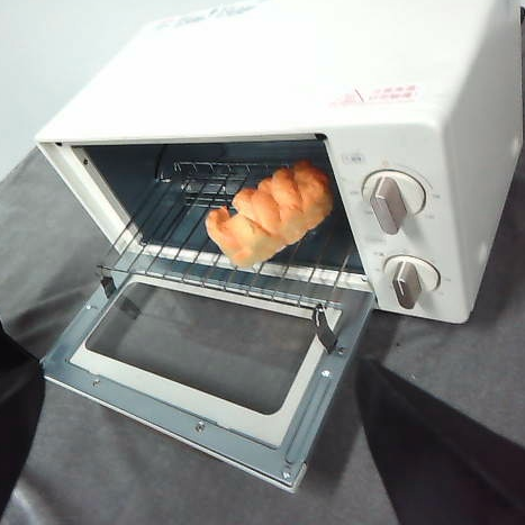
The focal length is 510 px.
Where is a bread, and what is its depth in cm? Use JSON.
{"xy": [291, 201], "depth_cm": 39.5}
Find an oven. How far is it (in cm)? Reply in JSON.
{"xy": [226, 356], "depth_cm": 47.2}
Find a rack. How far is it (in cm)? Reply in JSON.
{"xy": [163, 243], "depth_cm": 55.0}
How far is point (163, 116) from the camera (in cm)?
39.7
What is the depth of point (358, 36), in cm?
35.1
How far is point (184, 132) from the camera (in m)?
0.367
